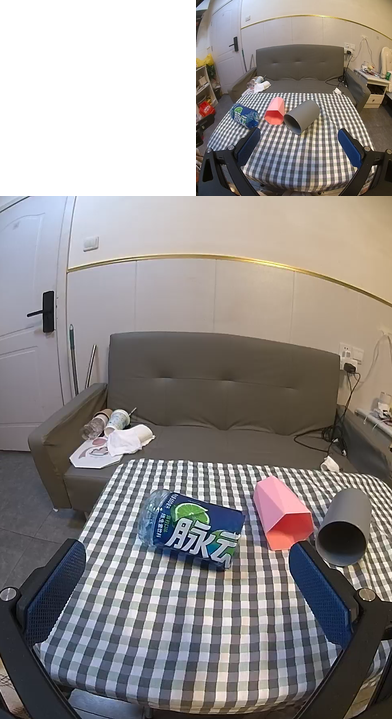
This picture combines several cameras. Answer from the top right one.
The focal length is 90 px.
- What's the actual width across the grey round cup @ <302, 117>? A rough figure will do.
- About 0.07 m
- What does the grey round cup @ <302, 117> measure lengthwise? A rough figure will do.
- About 0.12 m
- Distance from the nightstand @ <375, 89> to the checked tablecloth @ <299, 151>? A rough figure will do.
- About 1.47 m
